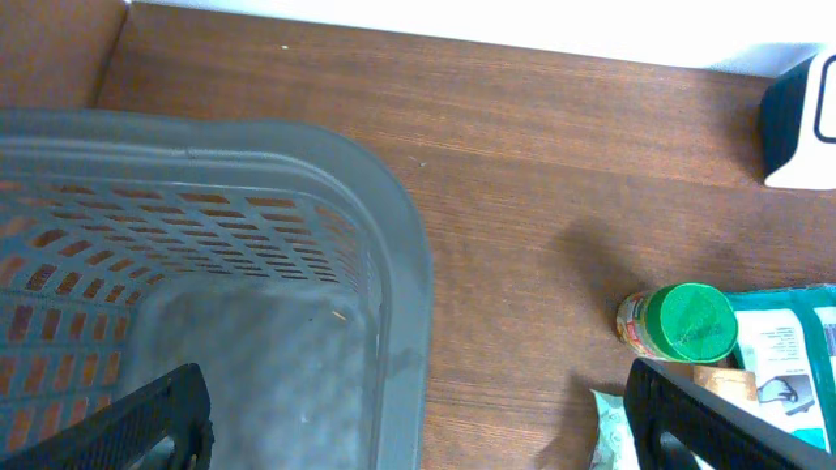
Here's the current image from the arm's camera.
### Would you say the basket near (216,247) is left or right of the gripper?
left

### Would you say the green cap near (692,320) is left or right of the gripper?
right

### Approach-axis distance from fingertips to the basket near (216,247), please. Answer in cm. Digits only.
20.4

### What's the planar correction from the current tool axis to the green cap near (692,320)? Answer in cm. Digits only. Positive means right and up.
23.0, -14.8

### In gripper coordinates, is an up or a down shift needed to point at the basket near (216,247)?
down

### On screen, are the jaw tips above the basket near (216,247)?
no

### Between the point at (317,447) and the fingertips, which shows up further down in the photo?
the point at (317,447)

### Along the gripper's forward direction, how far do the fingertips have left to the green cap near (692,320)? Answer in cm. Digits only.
21.7

